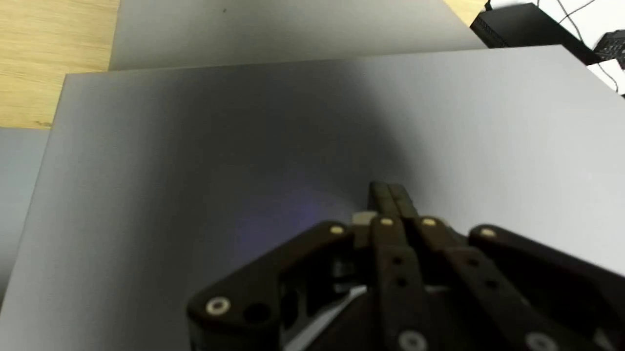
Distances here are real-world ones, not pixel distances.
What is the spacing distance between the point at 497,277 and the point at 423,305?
2.6cm

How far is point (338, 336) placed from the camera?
8.0cm

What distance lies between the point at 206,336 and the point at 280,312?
0.018 meters

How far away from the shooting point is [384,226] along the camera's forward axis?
0.124 m

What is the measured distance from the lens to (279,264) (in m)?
0.101

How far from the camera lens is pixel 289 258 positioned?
0.104 metres

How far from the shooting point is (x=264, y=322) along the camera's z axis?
0.087 meters

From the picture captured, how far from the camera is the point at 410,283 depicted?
0.088m

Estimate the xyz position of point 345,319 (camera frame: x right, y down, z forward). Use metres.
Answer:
(0.007, 0.034, 0.085)

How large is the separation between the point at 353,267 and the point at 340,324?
0.133 feet

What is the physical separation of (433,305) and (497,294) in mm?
15

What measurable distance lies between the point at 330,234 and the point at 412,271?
3.1 cm

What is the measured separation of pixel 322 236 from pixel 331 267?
1.2cm

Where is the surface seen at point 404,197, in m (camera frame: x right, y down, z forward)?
(0.038, 0.009, 0.153)

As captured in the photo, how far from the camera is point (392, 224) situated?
127 mm

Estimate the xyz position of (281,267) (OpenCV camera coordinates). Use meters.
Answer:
(-0.009, 0.025, 0.100)

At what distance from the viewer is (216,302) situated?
8.7 cm

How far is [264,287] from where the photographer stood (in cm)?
9.3
